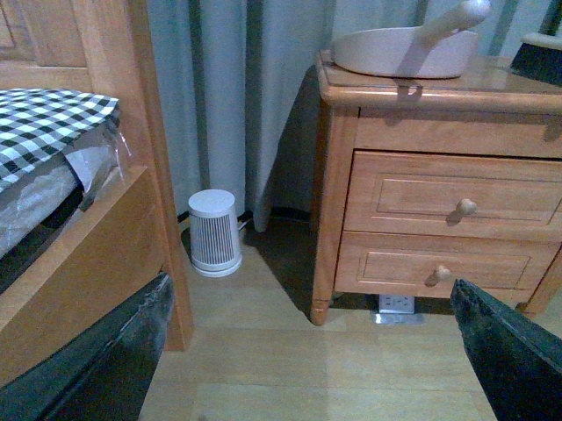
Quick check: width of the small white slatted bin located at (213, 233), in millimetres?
Around 120 mm.
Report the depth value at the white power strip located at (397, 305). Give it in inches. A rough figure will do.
Around 31 in.
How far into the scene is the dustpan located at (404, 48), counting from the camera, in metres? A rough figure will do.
Around 0.51 m.
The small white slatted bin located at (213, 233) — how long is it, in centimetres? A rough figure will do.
Around 23 cm.
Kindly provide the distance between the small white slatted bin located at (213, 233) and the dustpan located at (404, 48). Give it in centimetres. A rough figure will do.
Around 56 cm.
